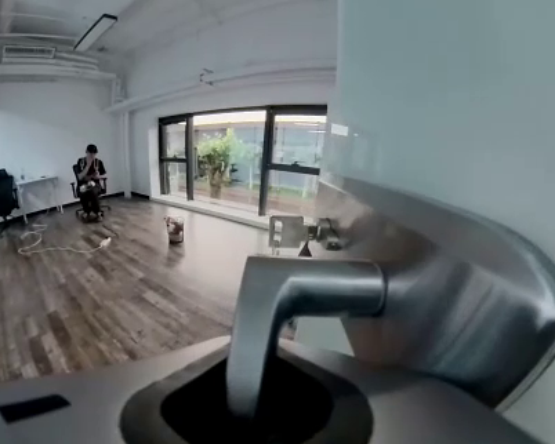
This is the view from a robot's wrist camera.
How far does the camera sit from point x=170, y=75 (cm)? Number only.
306.9
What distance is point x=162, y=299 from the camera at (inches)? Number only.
55.1
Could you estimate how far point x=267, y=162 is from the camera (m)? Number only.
3.242
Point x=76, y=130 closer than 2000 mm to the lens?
Nope.
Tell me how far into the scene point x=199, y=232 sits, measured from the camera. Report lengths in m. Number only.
2.802
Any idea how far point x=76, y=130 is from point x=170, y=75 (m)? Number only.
2.449
